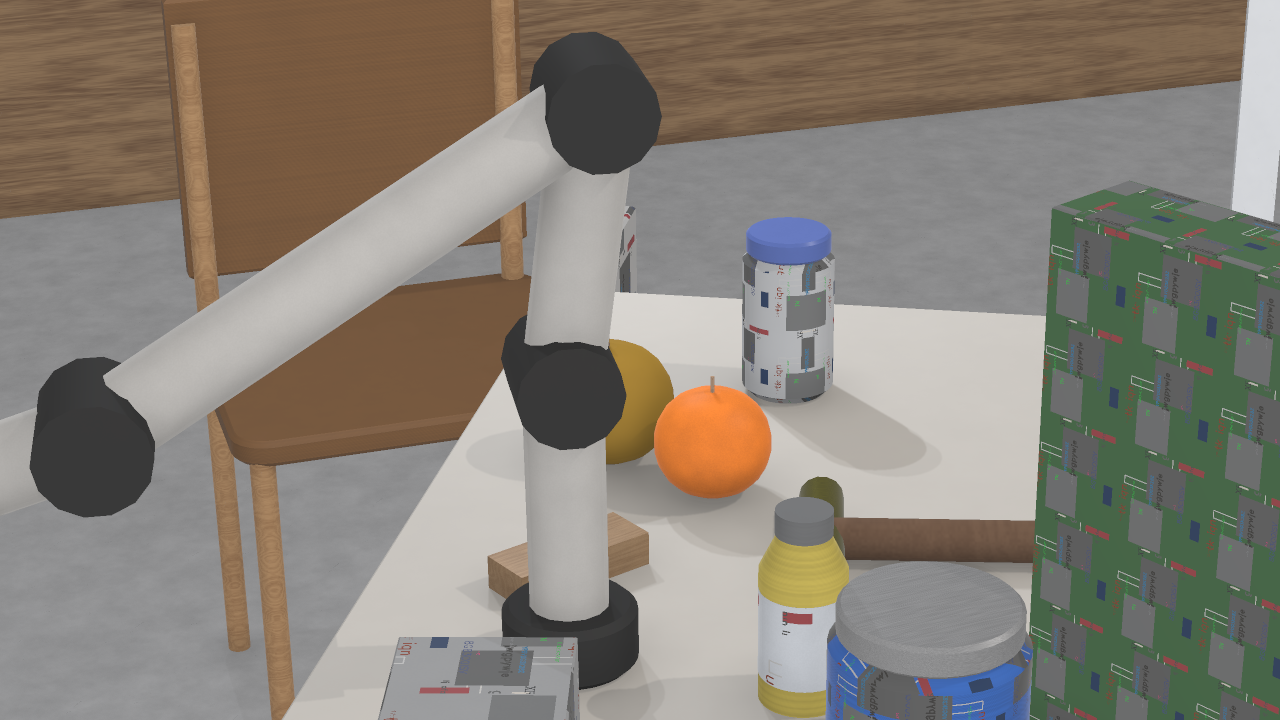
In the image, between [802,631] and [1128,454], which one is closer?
[1128,454]

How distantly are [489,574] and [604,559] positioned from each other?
0.126 metres

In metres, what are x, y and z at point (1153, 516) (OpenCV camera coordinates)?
(0.237, 0.072, 1.105)

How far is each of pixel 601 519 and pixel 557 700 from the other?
0.374 meters

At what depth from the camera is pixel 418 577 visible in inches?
54.48

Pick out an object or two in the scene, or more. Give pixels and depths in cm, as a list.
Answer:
- bottle (798, 607): 121.0 cm

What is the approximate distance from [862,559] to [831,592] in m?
0.179

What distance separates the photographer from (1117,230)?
3.531 ft

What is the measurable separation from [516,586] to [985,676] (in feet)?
1.301

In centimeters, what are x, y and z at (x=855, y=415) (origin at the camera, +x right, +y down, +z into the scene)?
(14.2, 3.7, 158.5)

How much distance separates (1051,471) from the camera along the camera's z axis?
3.764 feet

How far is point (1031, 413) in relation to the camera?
62.33 inches

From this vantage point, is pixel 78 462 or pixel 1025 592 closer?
pixel 78 462

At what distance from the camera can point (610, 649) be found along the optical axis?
4.129 ft

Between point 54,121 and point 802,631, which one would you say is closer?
point 802,631

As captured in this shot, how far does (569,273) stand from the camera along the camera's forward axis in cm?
118.7

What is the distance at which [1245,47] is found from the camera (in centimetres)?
372.1

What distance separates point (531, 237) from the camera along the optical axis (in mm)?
4500
